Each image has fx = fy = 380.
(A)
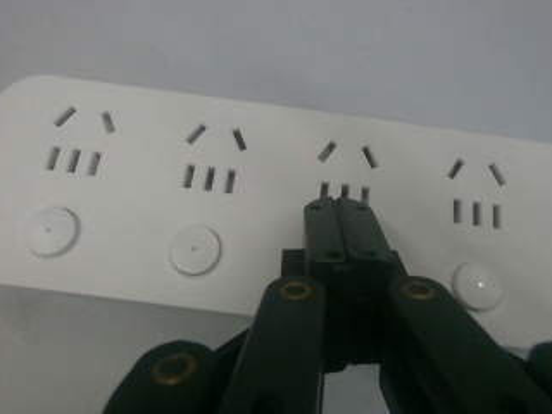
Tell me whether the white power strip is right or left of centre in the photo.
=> Left.
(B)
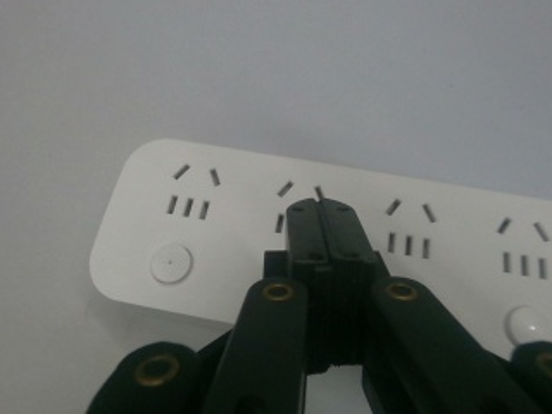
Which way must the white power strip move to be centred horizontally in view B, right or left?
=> Left.
